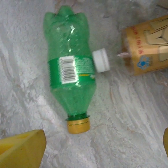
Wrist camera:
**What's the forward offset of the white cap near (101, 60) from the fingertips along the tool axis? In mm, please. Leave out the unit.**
99

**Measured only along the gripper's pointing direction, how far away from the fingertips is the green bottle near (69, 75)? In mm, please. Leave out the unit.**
77

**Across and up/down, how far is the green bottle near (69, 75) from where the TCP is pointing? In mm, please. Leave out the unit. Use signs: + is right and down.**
[-39, -14]

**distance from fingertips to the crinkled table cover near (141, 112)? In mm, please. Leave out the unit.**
131

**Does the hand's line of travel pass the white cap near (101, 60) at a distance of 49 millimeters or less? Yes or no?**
yes

